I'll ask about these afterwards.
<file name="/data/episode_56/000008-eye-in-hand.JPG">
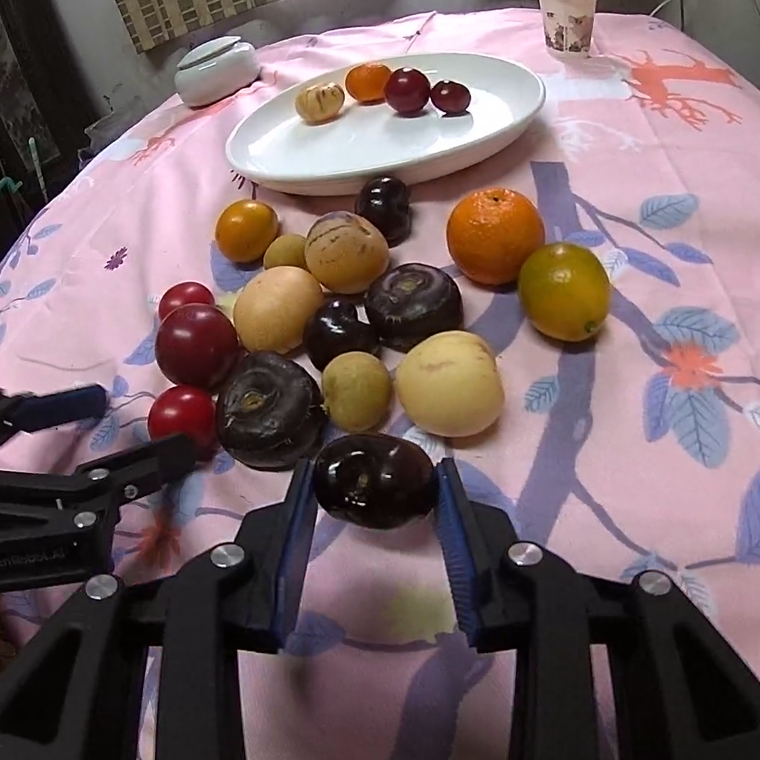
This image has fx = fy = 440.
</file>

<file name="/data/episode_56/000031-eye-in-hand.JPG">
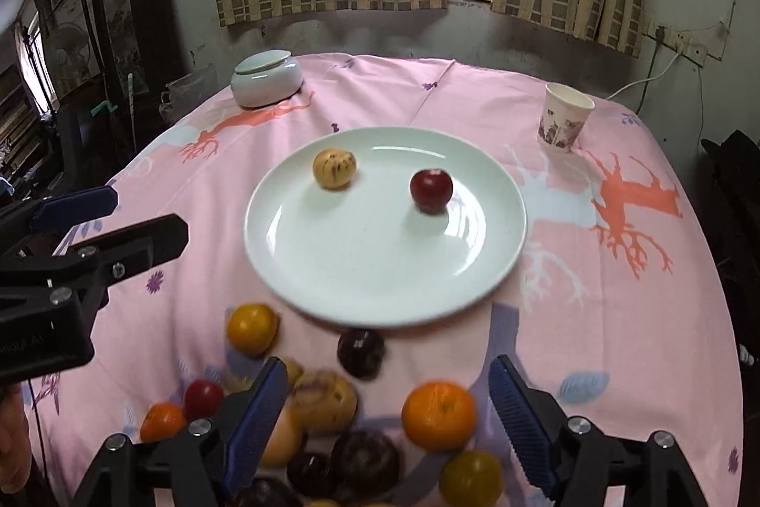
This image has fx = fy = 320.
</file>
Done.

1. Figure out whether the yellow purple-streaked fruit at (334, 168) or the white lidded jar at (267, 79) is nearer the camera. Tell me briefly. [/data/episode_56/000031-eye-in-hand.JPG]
Should be the yellow purple-streaked fruit.
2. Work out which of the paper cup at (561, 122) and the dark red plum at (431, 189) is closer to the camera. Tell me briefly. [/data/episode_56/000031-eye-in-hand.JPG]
The dark red plum, I think.
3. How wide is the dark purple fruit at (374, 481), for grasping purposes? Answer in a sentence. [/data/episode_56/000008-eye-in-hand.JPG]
My estimate is 32 millimeters.
